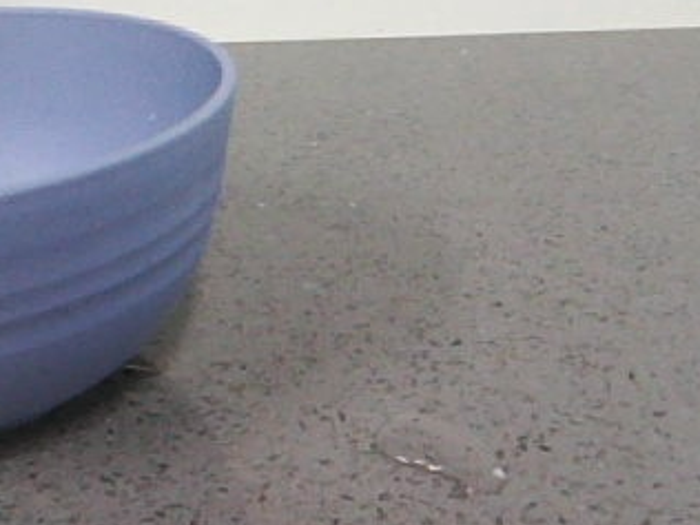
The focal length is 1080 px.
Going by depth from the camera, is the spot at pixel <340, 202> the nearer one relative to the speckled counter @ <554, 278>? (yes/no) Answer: No
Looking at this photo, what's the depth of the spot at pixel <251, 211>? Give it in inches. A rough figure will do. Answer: Approximately 14 in
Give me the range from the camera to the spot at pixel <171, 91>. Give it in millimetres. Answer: Approximately 284 mm
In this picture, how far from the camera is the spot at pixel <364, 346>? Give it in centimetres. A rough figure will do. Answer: Approximately 28 cm
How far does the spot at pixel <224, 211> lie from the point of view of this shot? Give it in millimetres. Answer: Approximately 363 mm
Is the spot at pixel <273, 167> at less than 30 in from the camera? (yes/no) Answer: Yes
